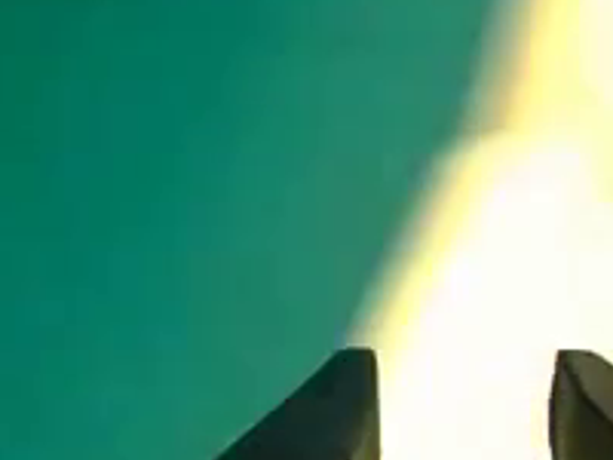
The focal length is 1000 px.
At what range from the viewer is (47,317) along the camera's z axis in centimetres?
24.4

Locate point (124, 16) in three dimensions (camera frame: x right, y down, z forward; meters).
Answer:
(-0.046, -0.054, 0.254)

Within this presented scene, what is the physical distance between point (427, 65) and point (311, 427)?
0.516 ft

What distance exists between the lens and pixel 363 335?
218mm

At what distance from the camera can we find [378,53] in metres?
0.231

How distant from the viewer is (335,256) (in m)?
0.224

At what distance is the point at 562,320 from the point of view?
0.673 ft

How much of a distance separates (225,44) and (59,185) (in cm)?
5.4

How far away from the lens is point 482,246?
213mm

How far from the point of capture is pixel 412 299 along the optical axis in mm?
216

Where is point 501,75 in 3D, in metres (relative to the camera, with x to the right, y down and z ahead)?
(0.043, -0.034, 0.219)

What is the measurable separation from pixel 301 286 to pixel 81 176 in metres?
0.065

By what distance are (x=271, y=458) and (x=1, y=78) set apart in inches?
8.19

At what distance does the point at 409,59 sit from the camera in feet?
0.753

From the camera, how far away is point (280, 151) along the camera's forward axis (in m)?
0.233

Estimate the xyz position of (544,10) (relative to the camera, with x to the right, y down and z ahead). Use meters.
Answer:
(0.053, -0.049, 0.218)

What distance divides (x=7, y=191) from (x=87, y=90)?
3.3cm
